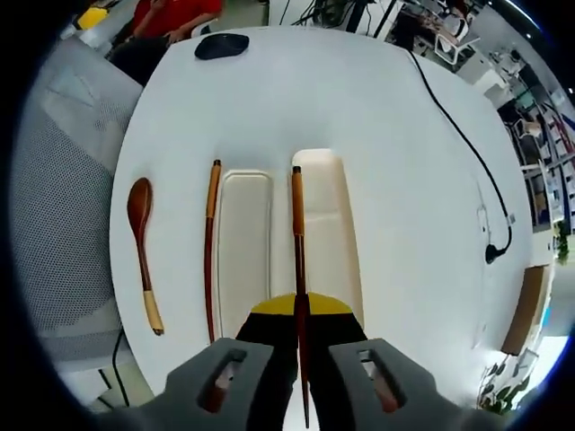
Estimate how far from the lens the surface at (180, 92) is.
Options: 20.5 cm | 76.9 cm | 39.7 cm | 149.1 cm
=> 20.5 cm
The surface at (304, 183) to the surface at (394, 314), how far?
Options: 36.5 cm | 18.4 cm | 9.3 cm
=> 18.4 cm
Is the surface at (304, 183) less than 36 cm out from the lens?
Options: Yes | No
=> Yes
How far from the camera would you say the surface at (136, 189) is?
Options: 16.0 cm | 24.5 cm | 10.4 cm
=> 16.0 cm
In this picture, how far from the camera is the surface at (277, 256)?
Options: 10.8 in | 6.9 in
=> 6.9 in
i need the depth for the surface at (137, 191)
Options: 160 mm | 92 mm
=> 160 mm
